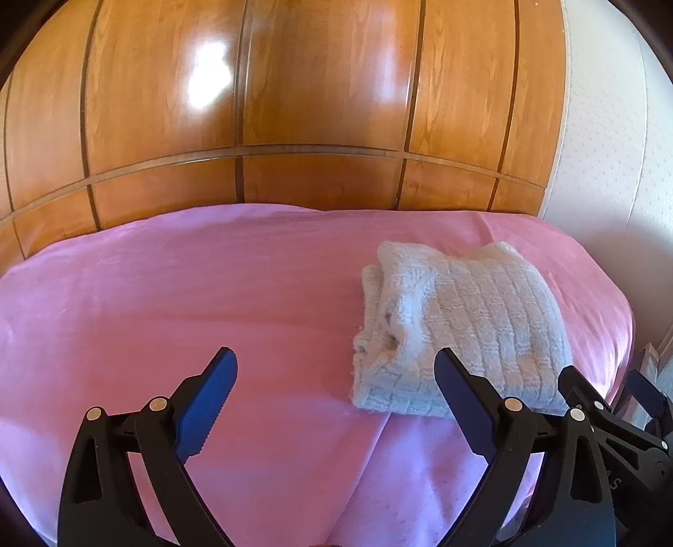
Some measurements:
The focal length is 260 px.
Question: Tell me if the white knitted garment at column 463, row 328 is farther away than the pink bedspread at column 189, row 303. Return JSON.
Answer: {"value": false}

